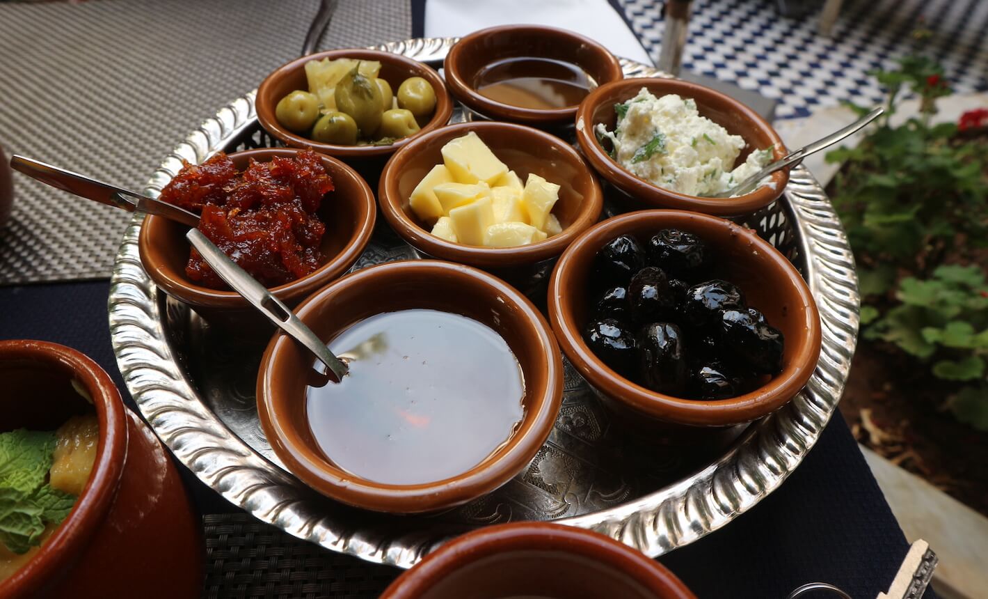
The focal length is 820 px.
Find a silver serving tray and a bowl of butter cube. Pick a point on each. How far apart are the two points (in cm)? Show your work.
Silver serving tray: pixel (577, 442), depth: about 31.9 cm
Bowl of butter cube: pixel (489, 197), depth: about 36.4 cm
Difference in the image plane: about 10.6 cm
Depth difference = 36.4 - 31.9 = 4.5 cm
Straight-line distance = sqrt(difference in the image plane^2 + depth difference^2) = sqrt(10.6^2 + 4.5^2) = 11.5 cm
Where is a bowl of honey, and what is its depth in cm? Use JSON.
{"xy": [414, 388], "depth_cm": 31.0}
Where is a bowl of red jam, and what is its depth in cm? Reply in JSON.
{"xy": [259, 229], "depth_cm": 33.2}
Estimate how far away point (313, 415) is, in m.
0.299
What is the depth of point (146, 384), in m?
0.312
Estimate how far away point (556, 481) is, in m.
0.308
